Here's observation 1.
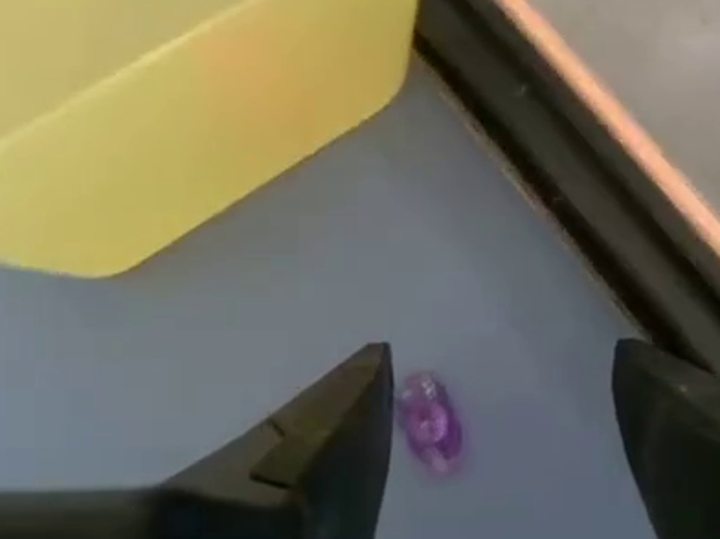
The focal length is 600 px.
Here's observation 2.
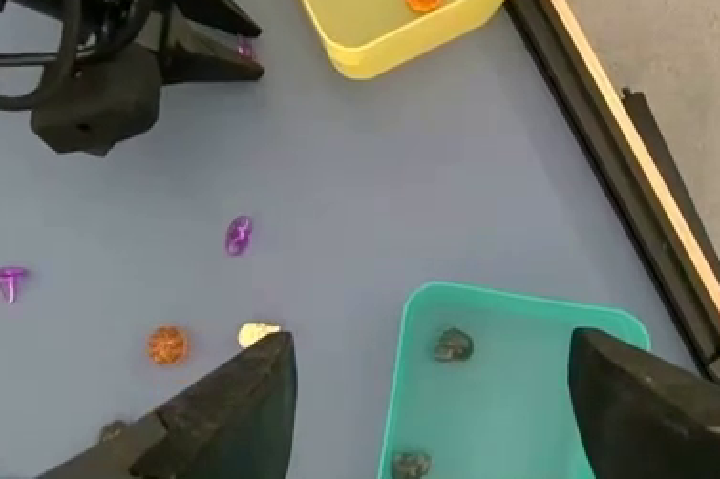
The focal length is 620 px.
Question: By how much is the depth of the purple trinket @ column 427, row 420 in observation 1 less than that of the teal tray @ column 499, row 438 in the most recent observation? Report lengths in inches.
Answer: 9.0 inches

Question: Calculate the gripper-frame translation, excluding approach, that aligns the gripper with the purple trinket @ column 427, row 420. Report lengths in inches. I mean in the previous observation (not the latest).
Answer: 0.6 inches to the left / 1.1 inches down

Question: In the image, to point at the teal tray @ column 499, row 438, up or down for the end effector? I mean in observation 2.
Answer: Down

